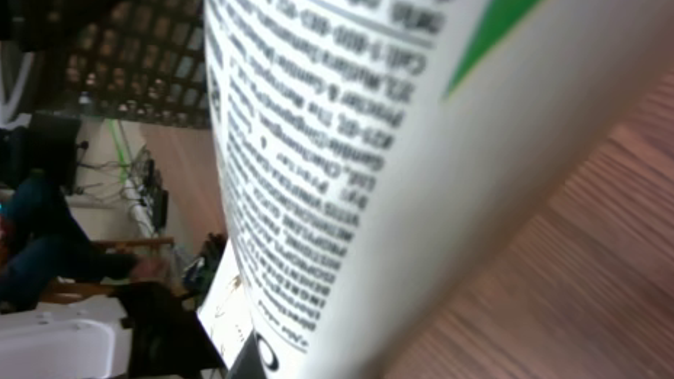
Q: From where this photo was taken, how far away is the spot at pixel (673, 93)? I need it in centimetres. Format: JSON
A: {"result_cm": 30.9}
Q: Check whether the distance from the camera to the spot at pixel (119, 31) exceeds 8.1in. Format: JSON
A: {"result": true}
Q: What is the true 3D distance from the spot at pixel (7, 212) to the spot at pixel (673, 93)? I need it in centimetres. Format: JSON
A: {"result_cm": 241.6}
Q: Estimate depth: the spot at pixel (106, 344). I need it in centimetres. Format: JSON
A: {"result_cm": 42.4}
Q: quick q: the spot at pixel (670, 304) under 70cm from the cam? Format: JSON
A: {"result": true}
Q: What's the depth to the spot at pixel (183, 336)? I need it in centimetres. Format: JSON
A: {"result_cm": 46.1}
